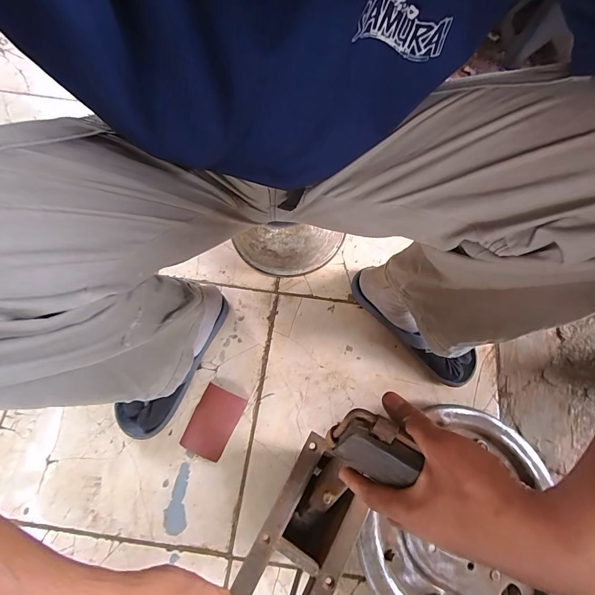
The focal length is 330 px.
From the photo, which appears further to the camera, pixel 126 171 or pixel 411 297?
pixel 411 297

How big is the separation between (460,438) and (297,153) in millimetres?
273

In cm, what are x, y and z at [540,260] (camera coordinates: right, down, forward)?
(17.2, -2.7, 22.2)

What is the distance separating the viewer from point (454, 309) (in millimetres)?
386

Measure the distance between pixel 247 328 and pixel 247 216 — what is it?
9.81 inches

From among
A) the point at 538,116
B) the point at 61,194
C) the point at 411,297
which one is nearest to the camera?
the point at 538,116

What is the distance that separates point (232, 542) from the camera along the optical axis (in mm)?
514

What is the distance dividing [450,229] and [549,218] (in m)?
0.082

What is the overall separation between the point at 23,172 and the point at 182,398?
42.0cm

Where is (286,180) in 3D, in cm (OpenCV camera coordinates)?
(-1.0, -12.5, 34.1)

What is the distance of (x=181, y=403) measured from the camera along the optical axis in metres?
0.571

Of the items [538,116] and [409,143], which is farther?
[409,143]

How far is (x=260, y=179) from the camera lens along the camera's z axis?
1.120 ft

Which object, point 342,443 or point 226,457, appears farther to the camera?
point 226,457

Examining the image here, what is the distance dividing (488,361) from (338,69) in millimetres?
544

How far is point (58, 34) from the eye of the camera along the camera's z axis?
0.176 m

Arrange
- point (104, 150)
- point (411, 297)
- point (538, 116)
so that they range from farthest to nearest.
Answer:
point (411, 297) → point (104, 150) → point (538, 116)

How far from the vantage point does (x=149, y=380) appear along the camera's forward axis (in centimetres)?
41.7

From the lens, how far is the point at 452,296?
0.382 m

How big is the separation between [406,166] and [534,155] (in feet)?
0.337

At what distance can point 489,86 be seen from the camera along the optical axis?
23.1cm

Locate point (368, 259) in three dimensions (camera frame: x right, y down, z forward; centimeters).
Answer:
(14.3, -7.9, 64.3)

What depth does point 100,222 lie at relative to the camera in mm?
268
